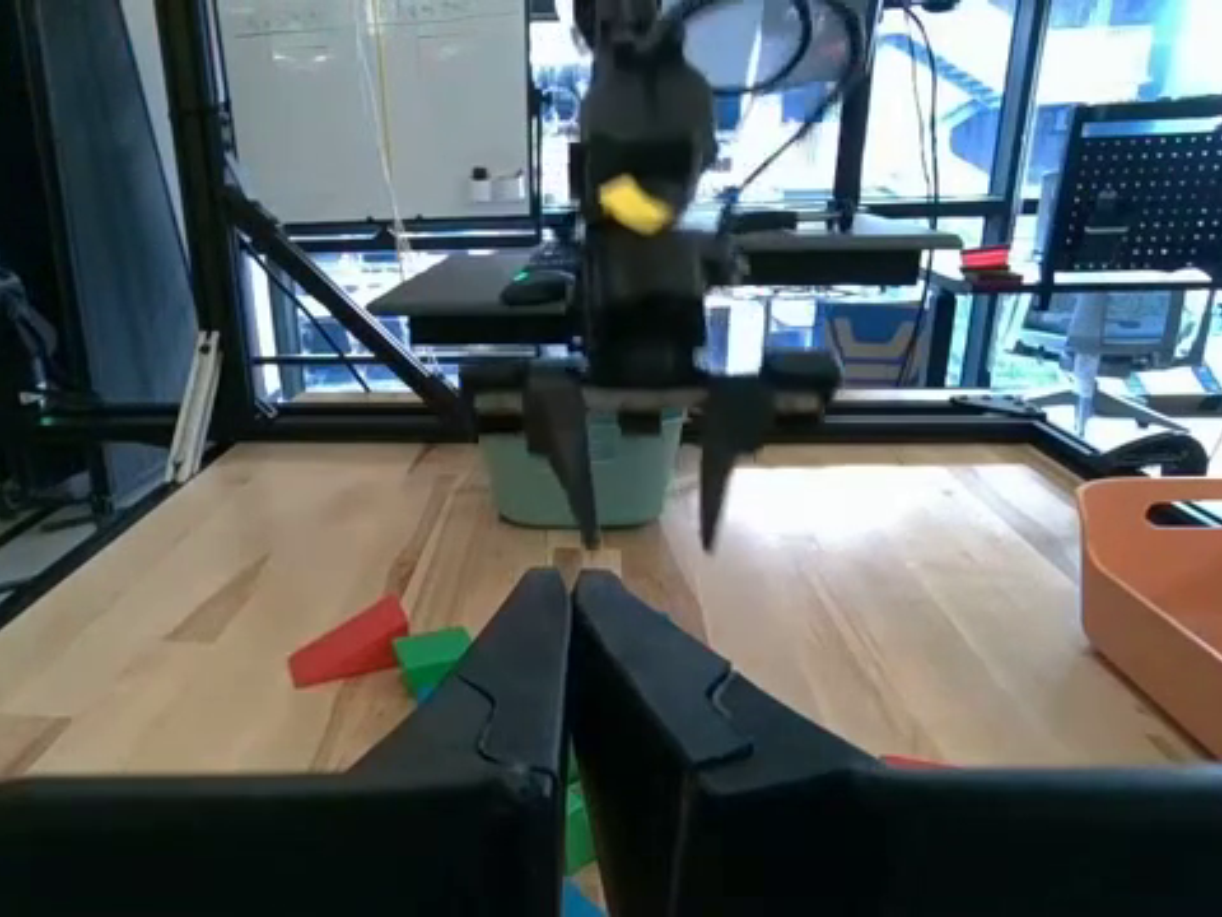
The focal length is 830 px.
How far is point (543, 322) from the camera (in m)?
1.116
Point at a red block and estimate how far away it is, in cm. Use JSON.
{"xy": [352, 653], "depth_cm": 42.6}
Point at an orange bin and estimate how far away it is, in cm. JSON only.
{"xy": [1187, 587], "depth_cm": 43.3}
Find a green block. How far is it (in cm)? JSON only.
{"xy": [431, 650], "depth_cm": 40.9}
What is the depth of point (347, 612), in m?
0.487
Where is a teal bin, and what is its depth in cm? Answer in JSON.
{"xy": [635, 459], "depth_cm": 56.0}
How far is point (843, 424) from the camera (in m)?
0.747
